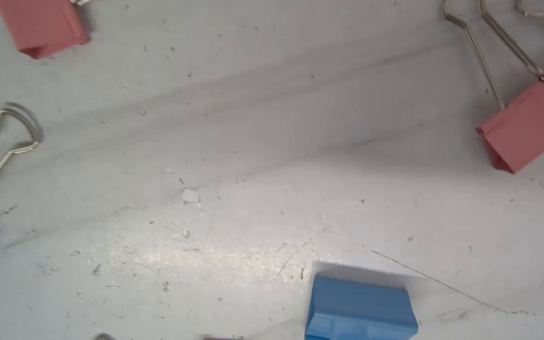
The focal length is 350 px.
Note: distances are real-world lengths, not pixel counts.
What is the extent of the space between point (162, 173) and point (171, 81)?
4.1 centimetres

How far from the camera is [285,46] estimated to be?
16.0 centimetres

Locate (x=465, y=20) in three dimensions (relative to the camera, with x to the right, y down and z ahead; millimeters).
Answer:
(88, -64, 148)

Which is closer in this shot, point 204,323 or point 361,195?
point 361,195

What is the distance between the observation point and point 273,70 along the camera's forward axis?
16.3 cm

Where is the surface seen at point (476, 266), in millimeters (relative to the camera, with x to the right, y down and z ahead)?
(106, 47, 168)

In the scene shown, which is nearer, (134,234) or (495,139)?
(495,139)

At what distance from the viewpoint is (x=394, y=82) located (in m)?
0.157

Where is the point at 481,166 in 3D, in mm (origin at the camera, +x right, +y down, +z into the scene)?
(103, -2, 158)

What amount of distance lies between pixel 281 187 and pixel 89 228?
0.095 meters

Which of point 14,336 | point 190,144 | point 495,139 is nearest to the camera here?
point 495,139

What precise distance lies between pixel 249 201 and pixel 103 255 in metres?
0.077

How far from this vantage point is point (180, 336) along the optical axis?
7.61 inches

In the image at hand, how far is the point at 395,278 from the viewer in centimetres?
17.5

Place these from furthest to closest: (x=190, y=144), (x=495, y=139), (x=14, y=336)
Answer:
(x=14, y=336), (x=190, y=144), (x=495, y=139)

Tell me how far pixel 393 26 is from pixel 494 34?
0.047 meters

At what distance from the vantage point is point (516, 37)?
147 mm

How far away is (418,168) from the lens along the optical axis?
0.162m

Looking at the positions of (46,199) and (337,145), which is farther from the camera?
(46,199)

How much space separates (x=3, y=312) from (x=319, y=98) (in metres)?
0.189

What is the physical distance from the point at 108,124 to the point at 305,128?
0.300 feet

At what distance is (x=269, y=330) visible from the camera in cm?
18.7

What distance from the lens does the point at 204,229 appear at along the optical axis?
18.1 cm
